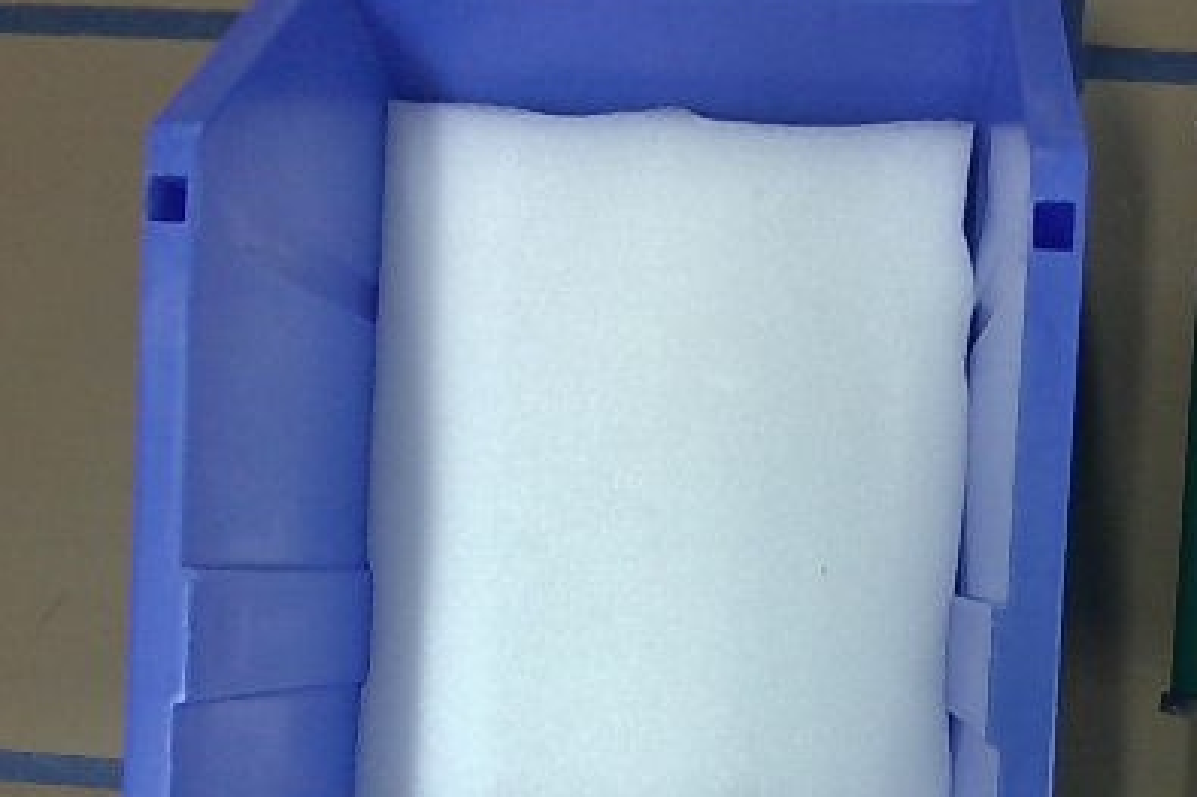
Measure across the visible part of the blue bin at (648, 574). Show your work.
True span ≈ 19.4 cm
Edge pixels: (137, 549), (1058, 595)
Span in the image = sqrt((1058 - 137)^2 + (595 - 549)^2) = 922 px
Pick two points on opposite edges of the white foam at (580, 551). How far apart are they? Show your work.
True span ≈ 16.4 cm
Edge pixels: (371, 542), (952, 568)
Span in the image = sqrt((952 - 371)^2 + (568 - 542)^2) = 582 px
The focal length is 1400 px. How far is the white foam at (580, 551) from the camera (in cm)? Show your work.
Depth = focal length * true span / span in the image = 1400 * 16.4 / 582 = 39.5 cm
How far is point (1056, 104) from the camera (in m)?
0.301
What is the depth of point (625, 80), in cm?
38.8
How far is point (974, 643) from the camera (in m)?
0.355
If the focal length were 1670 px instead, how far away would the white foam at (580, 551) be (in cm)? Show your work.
Depth = focal length * true span / span in the image = 1670 * 16.4 / 582 = 47.1 cm
